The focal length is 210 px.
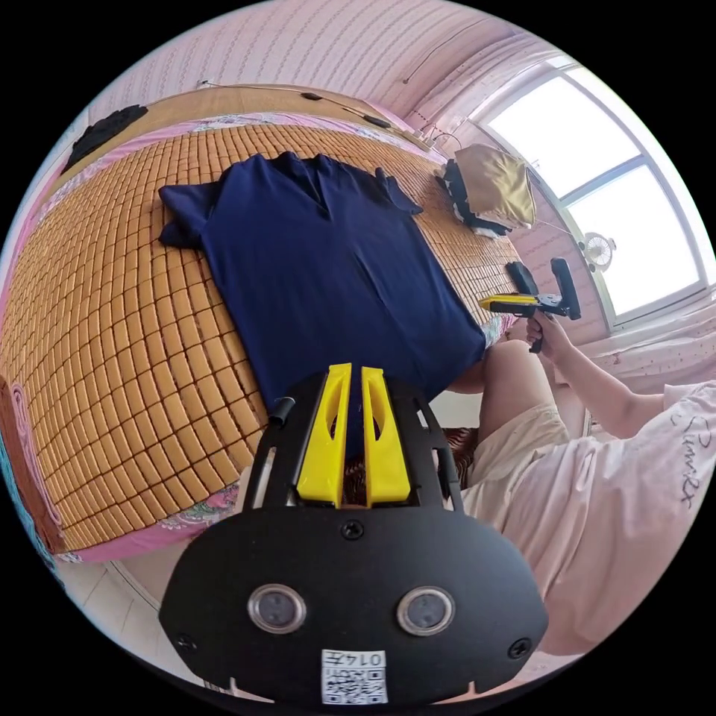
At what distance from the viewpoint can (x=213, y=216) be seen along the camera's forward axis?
254 mm

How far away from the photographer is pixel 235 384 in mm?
243

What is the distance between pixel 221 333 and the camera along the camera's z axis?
247 mm

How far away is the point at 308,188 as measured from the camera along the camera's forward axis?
0.367 m

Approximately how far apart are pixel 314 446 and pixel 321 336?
247 mm

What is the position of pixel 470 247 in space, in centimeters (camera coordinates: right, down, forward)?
(40.3, -42.5, 63.8)

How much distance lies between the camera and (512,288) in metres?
0.742

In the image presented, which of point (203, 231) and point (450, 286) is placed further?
point (450, 286)

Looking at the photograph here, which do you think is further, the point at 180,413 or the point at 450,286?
the point at 450,286

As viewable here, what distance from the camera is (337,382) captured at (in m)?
0.106

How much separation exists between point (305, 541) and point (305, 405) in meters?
0.057

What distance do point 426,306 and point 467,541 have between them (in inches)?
17.19

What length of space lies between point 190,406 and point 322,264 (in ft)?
0.971

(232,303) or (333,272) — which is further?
(333,272)

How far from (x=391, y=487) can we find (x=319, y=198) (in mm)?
519

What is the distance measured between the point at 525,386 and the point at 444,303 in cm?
30.3

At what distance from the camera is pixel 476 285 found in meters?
0.577

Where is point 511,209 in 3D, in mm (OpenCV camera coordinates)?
(535, -545, 503)

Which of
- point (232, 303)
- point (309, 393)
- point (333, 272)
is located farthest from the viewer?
point (333, 272)

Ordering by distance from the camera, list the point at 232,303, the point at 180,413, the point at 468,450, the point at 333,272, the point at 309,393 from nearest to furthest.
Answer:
the point at 309,393, the point at 180,413, the point at 232,303, the point at 333,272, the point at 468,450

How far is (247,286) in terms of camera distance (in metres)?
0.271

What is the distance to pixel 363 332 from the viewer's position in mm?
341

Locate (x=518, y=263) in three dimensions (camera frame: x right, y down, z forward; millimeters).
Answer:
(774, -491, 781)
